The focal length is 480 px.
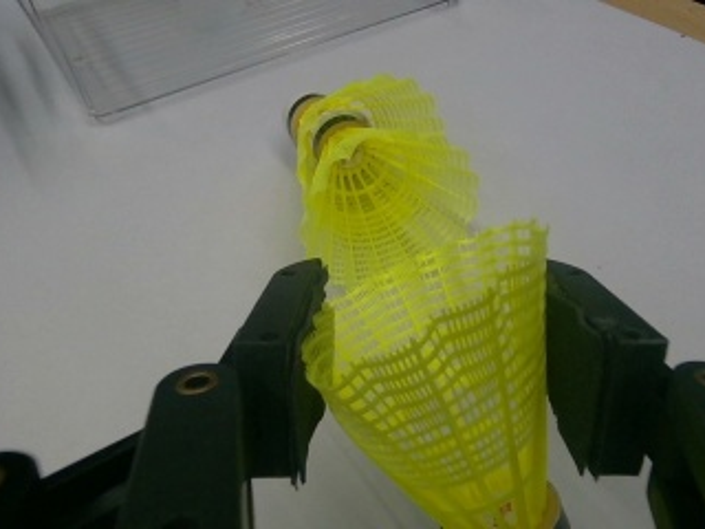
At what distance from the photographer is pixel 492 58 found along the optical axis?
0.283 m

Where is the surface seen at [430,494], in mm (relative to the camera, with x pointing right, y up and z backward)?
(13, -38, -78)

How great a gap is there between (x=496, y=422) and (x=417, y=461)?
14mm

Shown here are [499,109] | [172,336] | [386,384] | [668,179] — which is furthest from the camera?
[499,109]

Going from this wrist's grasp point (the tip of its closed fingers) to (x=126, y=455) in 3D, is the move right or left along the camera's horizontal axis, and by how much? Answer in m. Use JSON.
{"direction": "left", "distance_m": 0.047}

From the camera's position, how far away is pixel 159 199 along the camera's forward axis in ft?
0.740

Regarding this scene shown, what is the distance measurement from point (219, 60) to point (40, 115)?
102 mm

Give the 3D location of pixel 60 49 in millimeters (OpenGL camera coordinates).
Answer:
(-185, 137, -316)

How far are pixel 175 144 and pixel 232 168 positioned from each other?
3.8cm

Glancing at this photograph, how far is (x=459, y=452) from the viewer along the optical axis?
0.074 metres

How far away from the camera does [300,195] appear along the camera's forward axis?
8.71 inches

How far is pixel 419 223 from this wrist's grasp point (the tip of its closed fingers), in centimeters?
8.8

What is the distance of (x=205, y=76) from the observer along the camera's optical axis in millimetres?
286

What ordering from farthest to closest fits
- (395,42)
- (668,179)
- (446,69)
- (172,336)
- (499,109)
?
1. (395,42)
2. (446,69)
3. (499,109)
4. (668,179)
5. (172,336)

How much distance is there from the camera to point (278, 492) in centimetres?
14.3

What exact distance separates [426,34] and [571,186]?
15.3 centimetres

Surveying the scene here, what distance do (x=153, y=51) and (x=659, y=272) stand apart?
308 mm

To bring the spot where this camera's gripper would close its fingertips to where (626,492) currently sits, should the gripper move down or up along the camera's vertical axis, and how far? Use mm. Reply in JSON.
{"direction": "down", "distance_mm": 61}

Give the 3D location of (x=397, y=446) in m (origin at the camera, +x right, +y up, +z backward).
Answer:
(0.007, -0.029, -0.076)

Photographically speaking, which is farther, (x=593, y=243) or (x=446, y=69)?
(x=446, y=69)

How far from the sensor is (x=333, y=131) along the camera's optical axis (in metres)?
0.186

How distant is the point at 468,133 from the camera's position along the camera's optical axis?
0.241 m

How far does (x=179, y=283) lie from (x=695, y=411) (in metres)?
0.177

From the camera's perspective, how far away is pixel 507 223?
20.2 centimetres

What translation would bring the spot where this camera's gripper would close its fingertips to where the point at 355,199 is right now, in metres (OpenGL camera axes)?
(-0.015, 0.034, -0.089)

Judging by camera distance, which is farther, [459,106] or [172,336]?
[459,106]
